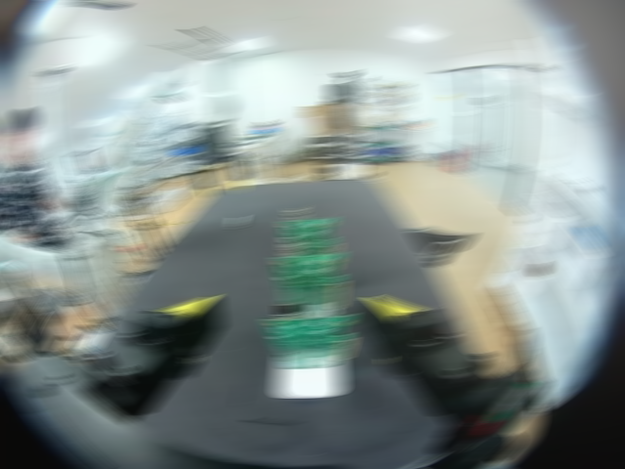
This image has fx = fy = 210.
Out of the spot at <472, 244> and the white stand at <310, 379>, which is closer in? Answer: the white stand at <310, 379>
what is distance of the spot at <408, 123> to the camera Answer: 3.65 m
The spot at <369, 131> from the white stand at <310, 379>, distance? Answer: 4.42 m
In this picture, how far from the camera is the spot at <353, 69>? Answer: 3.19 m
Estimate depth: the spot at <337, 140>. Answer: 3.36 m
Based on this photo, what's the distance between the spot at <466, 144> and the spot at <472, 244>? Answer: 2.89 m
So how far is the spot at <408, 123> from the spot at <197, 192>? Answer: 4.50 m
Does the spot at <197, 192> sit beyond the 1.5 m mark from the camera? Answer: yes
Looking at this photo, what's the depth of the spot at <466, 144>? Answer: 2.88 m
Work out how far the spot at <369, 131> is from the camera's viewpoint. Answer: 3.77 m
